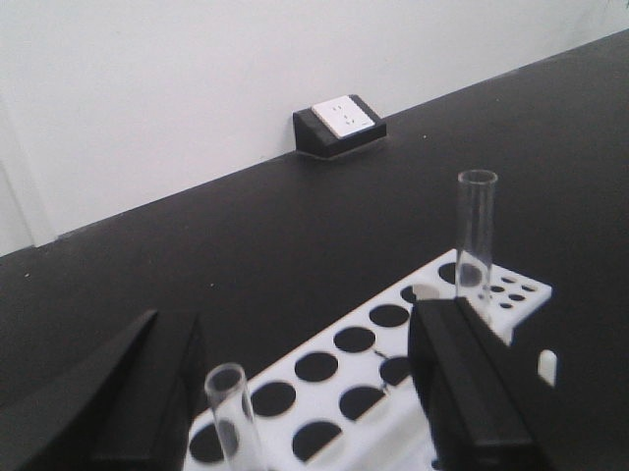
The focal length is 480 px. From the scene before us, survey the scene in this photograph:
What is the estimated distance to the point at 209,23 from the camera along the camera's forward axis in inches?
28.51

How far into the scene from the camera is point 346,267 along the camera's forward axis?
1.697 feet

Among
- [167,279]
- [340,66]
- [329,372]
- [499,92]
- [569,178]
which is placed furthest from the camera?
[499,92]

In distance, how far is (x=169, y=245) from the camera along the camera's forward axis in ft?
1.99

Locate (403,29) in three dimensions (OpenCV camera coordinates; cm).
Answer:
(19.6, -37.3, 97.2)

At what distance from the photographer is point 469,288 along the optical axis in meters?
0.26

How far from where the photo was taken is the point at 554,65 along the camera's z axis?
1251 mm

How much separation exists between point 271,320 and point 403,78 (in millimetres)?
722

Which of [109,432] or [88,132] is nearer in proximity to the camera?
[109,432]

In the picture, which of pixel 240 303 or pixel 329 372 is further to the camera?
pixel 240 303

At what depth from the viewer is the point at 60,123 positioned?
638 mm

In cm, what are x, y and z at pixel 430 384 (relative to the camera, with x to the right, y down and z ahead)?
(2.6, 3.5, 10.0)

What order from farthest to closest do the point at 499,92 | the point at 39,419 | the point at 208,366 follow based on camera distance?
the point at 499,92 > the point at 208,366 > the point at 39,419

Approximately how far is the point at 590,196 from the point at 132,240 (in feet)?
1.89

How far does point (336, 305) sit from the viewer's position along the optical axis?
0.46m

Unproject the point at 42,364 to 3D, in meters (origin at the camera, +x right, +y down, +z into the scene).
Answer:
(-0.233, 0.132, 0.433)

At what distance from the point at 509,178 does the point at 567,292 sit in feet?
0.87

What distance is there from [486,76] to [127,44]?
2.860 ft

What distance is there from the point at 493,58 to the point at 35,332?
1.13 meters

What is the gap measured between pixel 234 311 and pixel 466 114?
690 millimetres

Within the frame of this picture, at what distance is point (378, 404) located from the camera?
232 millimetres

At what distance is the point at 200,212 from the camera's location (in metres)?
0.69

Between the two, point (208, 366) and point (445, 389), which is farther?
point (208, 366)
